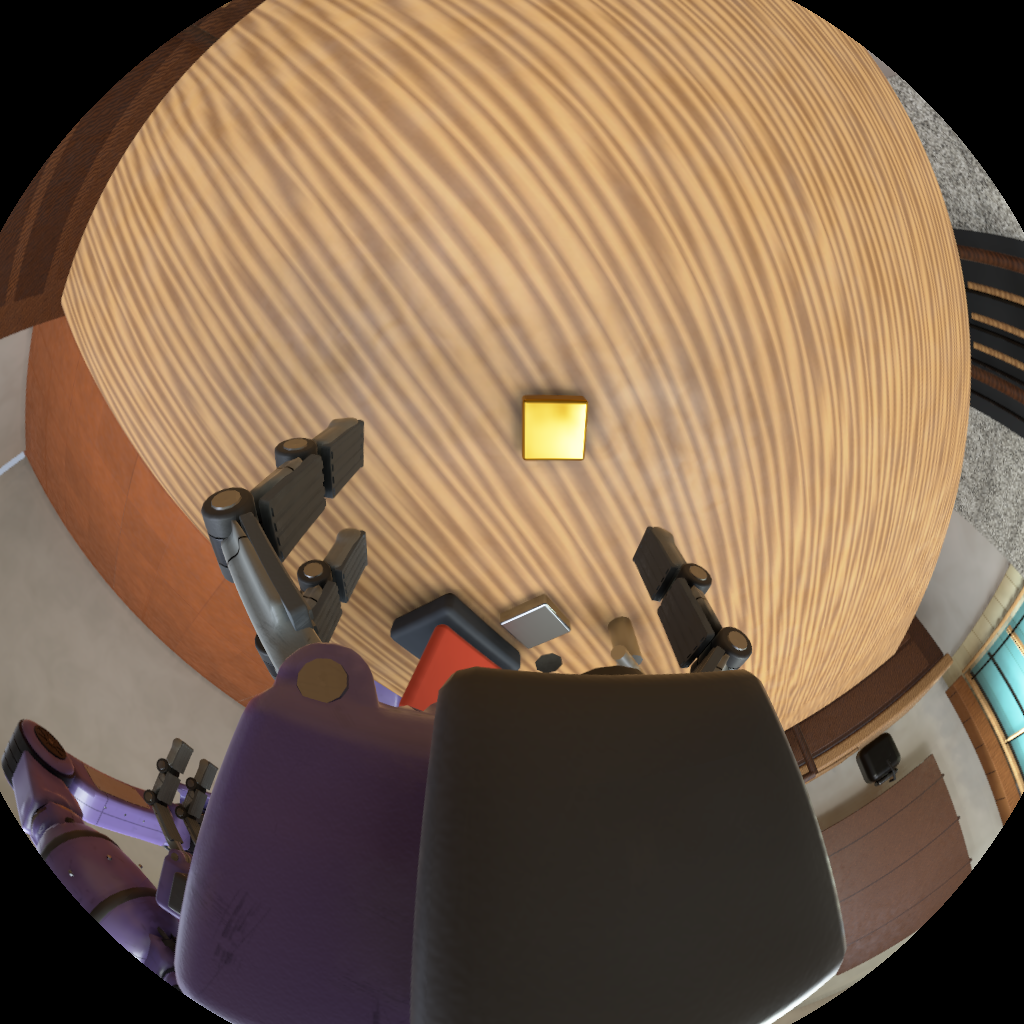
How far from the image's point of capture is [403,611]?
360mm

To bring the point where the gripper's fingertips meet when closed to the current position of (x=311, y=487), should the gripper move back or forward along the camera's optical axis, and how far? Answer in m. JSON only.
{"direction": "back", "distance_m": 0.061}

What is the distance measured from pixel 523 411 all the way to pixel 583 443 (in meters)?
0.05

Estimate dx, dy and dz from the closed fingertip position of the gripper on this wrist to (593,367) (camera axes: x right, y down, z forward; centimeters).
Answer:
(6.0, -10.7, 7.7)

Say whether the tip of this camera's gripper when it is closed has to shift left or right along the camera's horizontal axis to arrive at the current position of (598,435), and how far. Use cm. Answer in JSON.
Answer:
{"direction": "right", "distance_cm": 6.8}

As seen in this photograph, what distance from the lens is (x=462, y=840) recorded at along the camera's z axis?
1.3cm

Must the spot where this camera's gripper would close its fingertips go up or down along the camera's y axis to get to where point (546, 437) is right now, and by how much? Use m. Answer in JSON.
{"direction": "up", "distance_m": 0.056}

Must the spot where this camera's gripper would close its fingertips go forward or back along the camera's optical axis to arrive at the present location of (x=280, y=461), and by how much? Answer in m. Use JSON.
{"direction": "back", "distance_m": 0.061}

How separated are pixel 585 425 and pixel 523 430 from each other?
0.04 m

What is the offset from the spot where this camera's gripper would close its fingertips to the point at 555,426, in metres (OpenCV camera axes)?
(0.032, -0.063, 0.083)

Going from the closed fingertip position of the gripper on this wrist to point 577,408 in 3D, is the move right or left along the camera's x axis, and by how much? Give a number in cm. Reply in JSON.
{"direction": "right", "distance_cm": 4.7}

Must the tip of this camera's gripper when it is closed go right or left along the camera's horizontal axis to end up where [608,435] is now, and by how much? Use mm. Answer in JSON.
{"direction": "right", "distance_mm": 76}

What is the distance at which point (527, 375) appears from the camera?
0.23m

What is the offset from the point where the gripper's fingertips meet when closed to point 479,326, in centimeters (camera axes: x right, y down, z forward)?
(-2.0, -13.1, 6.2)

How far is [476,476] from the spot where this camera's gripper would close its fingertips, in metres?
0.13

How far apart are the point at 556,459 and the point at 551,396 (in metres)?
0.04

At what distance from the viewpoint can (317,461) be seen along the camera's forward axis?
95mm

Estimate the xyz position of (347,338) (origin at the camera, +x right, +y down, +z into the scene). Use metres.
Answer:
(-0.120, -0.126, 0.215)

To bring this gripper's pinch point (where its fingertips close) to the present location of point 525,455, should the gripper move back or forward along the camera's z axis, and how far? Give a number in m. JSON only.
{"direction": "forward", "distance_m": 0.094}

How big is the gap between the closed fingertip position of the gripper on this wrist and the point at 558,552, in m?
0.17
